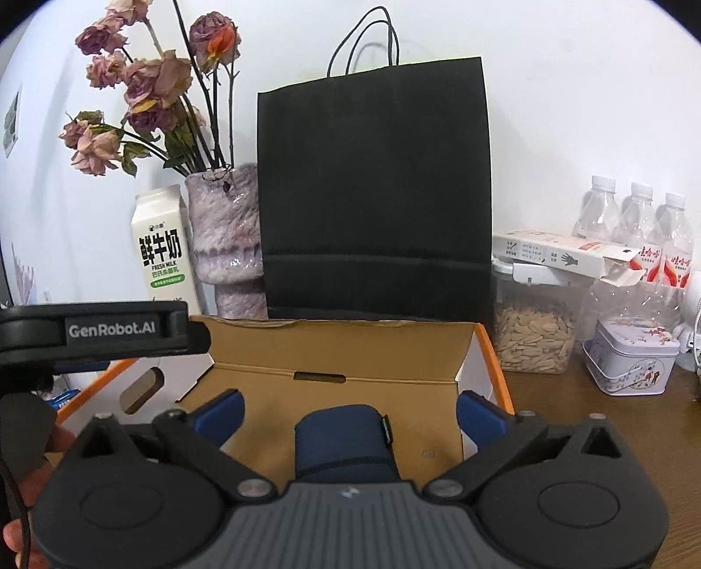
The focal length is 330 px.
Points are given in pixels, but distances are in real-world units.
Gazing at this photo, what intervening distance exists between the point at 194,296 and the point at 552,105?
0.532m

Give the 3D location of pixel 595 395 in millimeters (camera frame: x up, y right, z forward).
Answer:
(-84, 258, 267)

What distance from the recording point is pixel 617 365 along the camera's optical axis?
0.249m

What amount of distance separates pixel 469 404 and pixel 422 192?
0.731 ft

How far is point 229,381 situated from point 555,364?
36.8 cm

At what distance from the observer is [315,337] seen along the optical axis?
0.332m

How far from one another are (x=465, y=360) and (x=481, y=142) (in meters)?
0.205

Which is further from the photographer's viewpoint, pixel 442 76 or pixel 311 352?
pixel 311 352

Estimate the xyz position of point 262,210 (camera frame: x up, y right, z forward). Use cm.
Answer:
(12.2, -10.3, 35.1)

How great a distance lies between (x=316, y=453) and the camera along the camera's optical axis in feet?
0.687

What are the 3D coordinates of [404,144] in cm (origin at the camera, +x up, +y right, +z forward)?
(15.8, 4.8, 26.9)

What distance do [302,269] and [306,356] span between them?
0.319 feet

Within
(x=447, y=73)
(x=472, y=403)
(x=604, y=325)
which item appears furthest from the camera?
(x=604, y=325)

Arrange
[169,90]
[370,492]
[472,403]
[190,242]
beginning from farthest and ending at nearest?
[190,242] > [169,90] > [472,403] > [370,492]

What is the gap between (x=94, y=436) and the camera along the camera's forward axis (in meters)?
0.062

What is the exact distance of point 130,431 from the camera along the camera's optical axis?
73 millimetres

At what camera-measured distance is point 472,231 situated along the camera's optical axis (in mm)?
274

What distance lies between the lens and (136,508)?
42 mm

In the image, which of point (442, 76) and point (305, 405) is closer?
point (442, 76)

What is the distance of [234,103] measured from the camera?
411mm

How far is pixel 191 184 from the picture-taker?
0.346 metres

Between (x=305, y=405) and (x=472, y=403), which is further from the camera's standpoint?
(x=305, y=405)

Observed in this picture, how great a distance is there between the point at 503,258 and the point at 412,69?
0.206 metres
